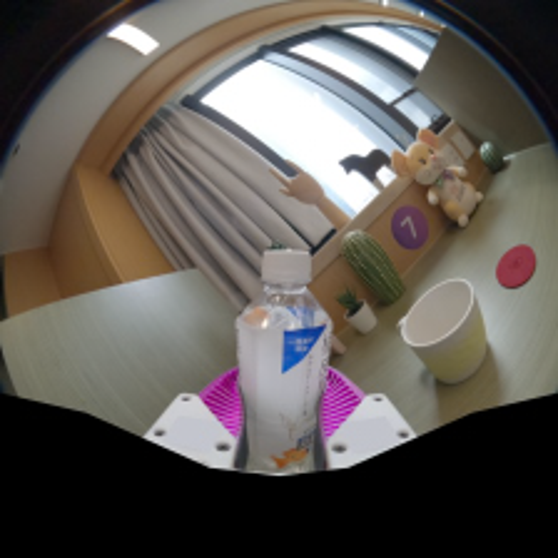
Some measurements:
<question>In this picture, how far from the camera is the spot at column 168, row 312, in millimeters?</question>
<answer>365 mm</answer>
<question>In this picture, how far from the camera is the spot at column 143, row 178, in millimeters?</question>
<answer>916 mm</answer>
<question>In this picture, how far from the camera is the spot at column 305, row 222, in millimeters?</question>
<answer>812 mm</answer>
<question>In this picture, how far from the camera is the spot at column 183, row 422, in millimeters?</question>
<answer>70 mm</answer>
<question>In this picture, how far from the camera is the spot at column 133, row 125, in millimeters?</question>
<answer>875 mm</answer>
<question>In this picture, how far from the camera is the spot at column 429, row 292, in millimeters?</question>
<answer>209 mm</answer>
